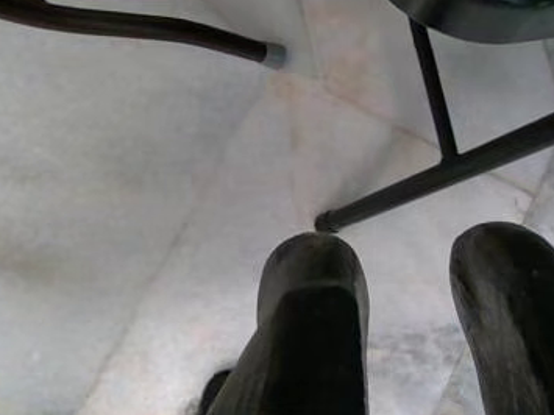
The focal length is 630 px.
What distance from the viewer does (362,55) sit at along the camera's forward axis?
687mm

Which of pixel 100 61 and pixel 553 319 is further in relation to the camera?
pixel 100 61

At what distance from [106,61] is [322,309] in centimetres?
66.4

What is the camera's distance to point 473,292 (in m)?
0.088

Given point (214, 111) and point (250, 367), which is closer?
point (250, 367)

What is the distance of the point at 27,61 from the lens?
0.692m

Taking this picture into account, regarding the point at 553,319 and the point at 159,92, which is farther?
the point at 159,92

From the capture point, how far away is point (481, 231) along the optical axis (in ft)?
0.306

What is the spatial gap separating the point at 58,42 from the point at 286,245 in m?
0.657

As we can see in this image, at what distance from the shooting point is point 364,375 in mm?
67

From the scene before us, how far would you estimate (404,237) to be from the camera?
66.3 centimetres

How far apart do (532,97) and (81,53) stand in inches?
19.46

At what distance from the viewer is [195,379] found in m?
0.640

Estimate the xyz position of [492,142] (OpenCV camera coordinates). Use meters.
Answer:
(0.168, -0.051, 0.478)

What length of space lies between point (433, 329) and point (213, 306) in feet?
0.764

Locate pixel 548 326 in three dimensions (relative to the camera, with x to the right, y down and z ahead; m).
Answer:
(0.030, 0.013, 0.065)

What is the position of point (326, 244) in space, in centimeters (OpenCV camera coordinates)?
(0.8, 0.6, 10.0)

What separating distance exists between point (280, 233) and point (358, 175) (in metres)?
0.104

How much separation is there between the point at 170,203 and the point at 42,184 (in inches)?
5.19

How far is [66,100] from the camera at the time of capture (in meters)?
0.686

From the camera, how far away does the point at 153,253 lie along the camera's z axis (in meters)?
0.661
